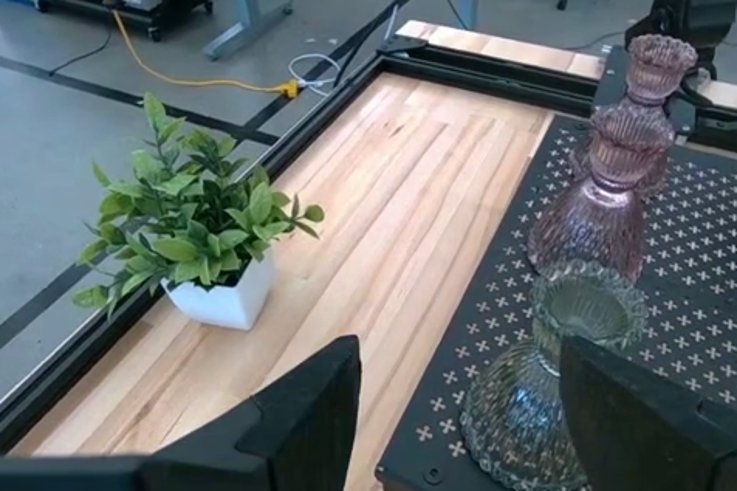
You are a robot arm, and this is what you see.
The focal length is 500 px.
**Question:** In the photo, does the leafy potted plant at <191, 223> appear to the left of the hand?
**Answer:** yes

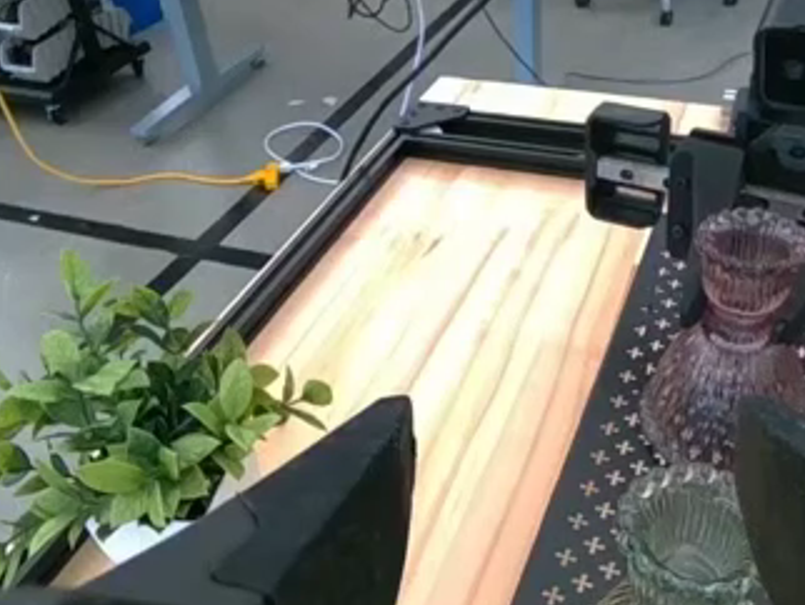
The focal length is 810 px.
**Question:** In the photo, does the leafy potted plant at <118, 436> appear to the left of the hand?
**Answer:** yes

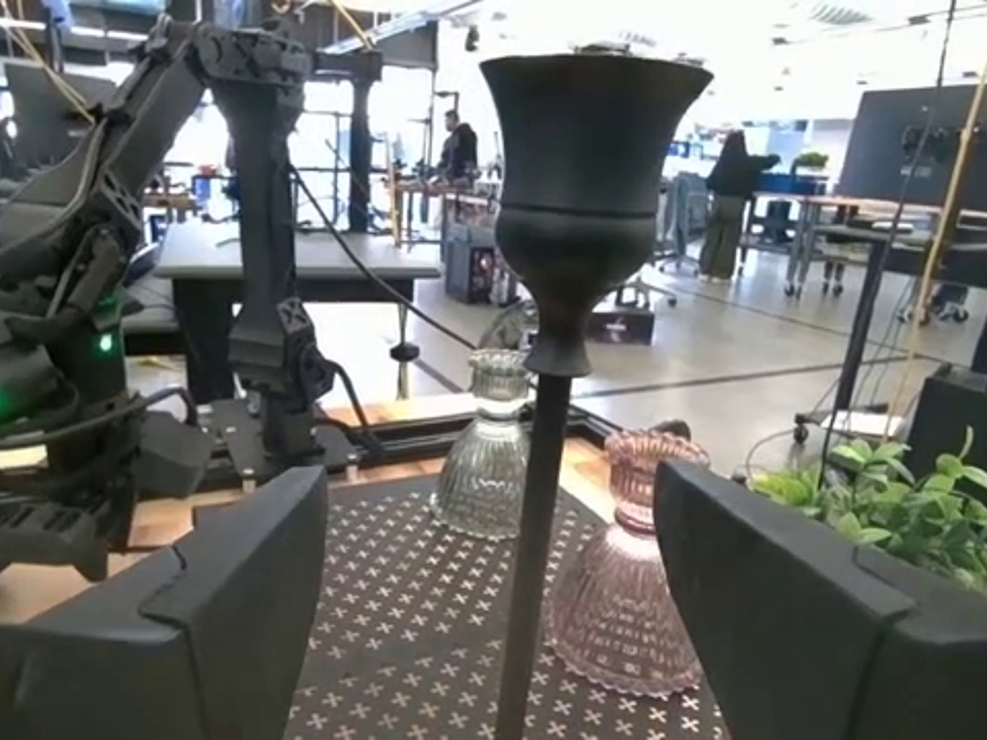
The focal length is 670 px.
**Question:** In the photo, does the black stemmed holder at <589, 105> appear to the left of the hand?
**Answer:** no

